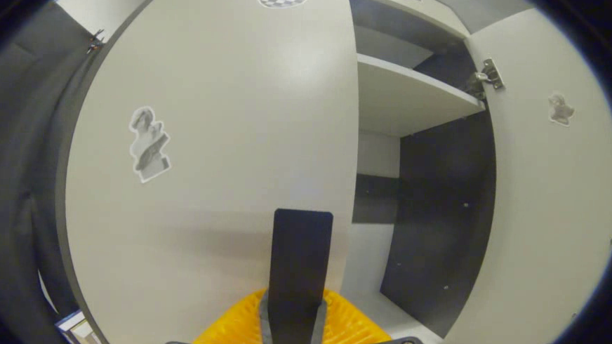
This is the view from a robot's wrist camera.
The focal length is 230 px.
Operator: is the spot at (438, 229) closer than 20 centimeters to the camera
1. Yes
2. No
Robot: 2
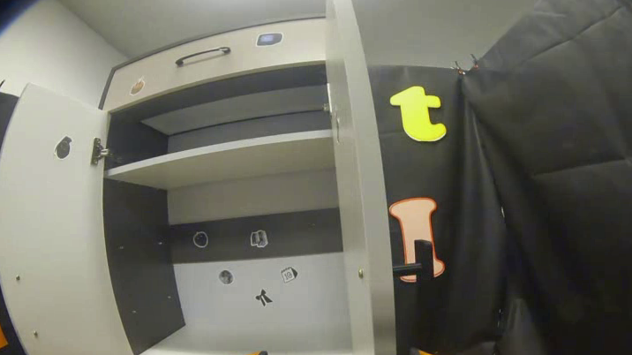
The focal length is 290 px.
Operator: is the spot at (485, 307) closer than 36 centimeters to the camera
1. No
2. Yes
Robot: 1
